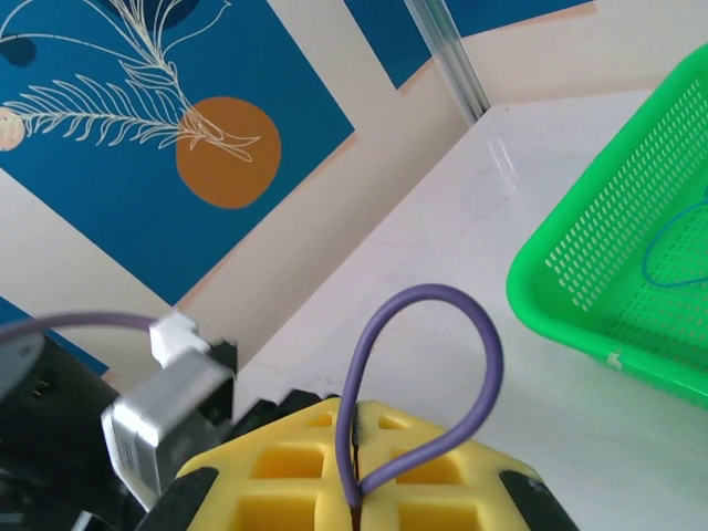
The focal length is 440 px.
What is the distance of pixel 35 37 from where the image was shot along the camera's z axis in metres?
0.505

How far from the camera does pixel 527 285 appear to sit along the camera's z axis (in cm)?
34.1

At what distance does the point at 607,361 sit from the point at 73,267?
2.022 ft

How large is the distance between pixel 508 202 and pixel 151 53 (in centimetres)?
50.8

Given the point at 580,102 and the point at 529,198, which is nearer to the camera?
the point at 529,198

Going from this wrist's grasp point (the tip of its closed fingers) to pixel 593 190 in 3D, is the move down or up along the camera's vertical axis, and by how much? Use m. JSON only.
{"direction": "up", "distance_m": 0.097}

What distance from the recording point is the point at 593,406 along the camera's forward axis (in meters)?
0.339

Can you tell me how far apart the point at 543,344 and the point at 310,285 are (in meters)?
0.440

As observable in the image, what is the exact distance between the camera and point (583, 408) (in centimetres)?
34.2

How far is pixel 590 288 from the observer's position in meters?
0.377

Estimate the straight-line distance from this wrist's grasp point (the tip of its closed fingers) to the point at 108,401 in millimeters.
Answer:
188

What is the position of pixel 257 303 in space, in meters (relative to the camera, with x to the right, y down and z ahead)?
(-0.157, 0.063, 0.720)

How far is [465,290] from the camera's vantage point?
509 millimetres

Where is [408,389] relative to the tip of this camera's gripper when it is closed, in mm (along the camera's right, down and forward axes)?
(58, 97, 362)

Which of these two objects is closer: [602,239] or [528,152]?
[602,239]

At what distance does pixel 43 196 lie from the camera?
0.542 meters

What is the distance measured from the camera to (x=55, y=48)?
515 mm

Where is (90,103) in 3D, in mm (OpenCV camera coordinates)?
(-330, -205, 543)

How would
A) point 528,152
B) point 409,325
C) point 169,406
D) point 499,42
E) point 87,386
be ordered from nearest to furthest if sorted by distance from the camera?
point 169,406, point 87,386, point 409,325, point 528,152, point 499,42

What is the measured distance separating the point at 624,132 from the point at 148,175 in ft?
1.847

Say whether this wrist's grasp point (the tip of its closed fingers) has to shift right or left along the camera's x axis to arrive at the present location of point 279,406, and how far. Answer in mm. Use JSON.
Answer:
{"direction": "left", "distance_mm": 41}

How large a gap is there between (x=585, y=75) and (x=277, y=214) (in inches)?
19.93

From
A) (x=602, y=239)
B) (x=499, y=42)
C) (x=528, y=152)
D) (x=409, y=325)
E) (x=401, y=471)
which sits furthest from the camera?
(x=499, y=42)

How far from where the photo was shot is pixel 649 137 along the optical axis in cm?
38.6

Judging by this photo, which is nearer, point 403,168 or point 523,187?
point 523,187

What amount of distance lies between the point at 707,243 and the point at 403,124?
519 mm

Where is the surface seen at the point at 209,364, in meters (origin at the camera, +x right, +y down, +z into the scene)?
(-0.057, 0.040, 0.174)
